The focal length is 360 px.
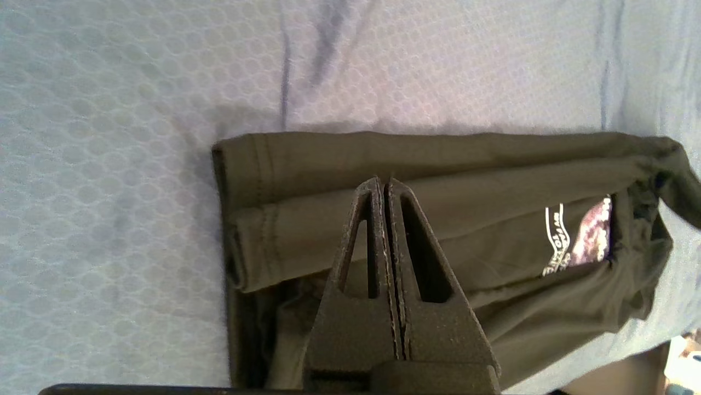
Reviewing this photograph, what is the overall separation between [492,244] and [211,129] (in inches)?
8.71

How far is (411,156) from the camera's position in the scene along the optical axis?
22.4cm

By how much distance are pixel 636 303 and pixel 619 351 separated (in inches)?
4.27

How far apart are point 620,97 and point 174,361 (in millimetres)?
499

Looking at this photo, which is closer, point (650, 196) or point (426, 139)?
point (426, 139)

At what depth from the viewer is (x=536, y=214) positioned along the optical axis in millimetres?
317

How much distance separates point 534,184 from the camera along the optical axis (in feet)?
0.958

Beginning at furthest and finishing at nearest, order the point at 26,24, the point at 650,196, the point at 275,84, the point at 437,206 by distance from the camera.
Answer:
1. the point at 650,196
2. the point at 437,206
3. the point at 275,84
4. the point at 26,24

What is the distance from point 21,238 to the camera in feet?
0.426

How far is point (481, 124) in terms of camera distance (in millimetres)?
273

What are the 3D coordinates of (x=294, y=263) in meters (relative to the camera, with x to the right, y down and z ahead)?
(-0.027, 0.028, 0.174)

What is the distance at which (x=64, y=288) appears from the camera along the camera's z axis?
0.452 feet

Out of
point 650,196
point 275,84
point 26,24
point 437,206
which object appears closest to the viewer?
point 26,24

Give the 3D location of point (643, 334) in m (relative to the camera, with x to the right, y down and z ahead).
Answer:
(0.477, 0.211, 0.580)

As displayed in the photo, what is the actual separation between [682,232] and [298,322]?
2.478ft

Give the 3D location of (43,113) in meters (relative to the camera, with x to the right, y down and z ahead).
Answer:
(-0.112, -0.033, 0.131)

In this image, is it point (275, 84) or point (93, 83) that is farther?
point (275, 84)

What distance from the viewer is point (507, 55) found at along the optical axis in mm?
282

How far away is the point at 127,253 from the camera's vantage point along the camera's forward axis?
148 mm

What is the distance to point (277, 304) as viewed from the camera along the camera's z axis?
181 mm

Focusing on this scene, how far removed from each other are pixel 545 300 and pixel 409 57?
0.773 feet

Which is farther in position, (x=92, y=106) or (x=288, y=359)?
(x=288, y=359)

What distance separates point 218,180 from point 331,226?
0.059m
